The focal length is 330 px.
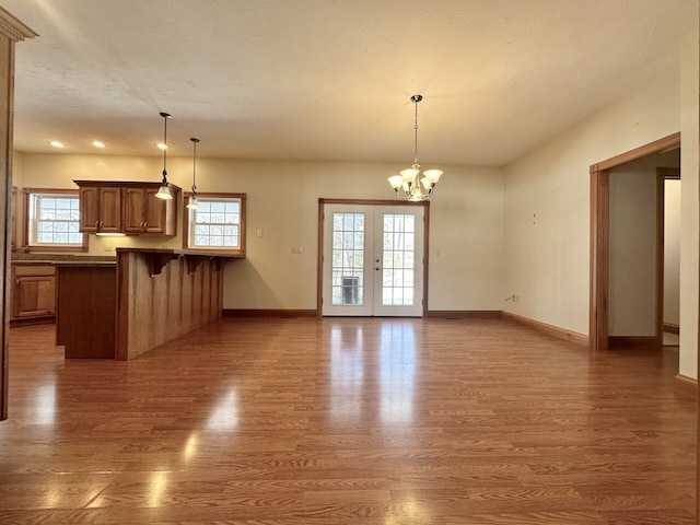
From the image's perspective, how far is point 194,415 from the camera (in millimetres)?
1955

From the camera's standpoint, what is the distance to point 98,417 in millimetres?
1910

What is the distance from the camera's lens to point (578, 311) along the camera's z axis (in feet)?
13.0

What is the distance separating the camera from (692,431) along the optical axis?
181 cm

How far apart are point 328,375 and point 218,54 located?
2.83m

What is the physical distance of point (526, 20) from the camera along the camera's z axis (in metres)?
2.29

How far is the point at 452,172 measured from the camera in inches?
231

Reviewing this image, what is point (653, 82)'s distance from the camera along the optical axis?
2.97 meters

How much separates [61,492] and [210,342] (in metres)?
2.53

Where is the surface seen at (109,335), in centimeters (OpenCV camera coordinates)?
(-228, 69, 311)

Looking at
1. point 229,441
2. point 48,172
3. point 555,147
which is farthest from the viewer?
point 48,172

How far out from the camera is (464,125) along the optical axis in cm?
412

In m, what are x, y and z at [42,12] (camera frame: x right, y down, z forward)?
(-2.18, -1.77, 2.32)

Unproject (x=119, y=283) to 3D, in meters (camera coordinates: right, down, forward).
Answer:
(-2.10, 0.19, 2.99)

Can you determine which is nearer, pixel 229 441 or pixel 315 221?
pixel 229 441

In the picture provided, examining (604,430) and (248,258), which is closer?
(604,430)

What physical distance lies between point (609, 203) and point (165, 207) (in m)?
6.16

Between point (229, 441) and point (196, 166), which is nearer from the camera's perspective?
point (229, 441)

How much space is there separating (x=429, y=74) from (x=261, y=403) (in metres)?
3.04

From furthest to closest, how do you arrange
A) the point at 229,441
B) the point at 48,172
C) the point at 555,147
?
the point at 48,172
the point at 555,147
the point at 229,441

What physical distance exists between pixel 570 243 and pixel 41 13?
18.0ft

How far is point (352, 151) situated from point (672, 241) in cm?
485

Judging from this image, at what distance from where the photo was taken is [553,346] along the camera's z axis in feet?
12.4
